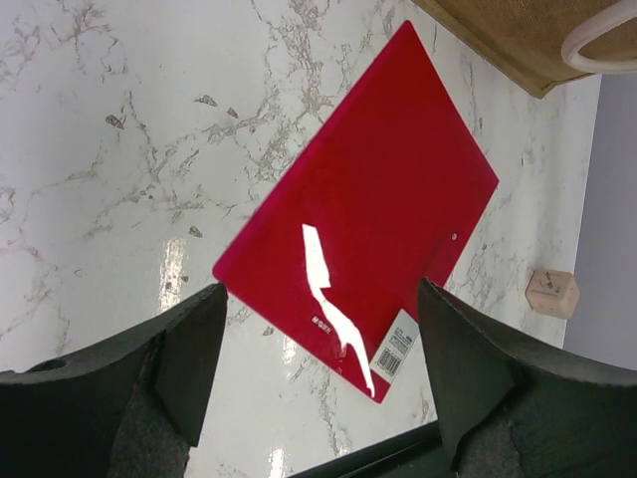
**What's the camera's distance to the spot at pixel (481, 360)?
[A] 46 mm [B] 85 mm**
B

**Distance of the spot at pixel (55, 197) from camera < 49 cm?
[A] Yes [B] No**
A

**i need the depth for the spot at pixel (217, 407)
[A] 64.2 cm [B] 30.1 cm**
B

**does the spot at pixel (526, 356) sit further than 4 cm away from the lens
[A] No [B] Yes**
B

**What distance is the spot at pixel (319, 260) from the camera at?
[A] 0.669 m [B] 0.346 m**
B

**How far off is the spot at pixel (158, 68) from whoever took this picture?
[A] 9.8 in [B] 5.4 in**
A

